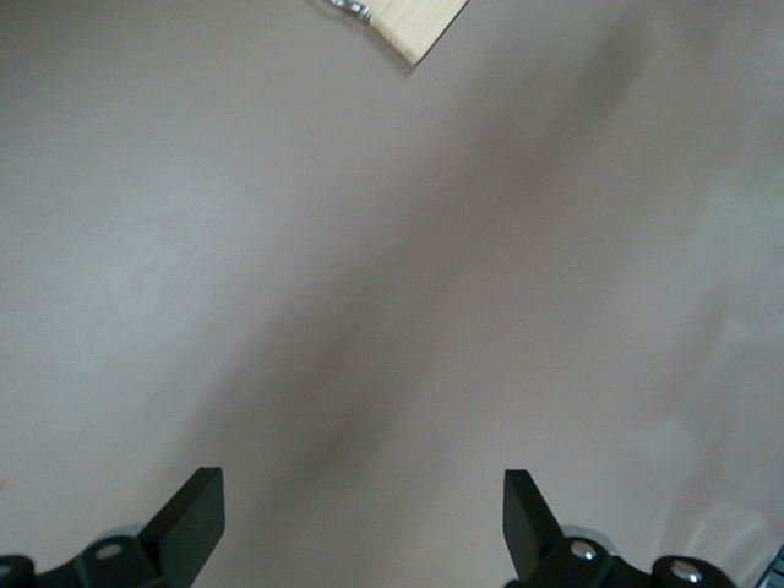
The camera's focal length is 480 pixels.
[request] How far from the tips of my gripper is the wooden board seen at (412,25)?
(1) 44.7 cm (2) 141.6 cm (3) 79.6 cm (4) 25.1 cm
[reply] 1
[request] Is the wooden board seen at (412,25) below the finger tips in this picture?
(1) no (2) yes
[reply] 1
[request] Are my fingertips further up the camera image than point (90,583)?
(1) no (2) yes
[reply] 2
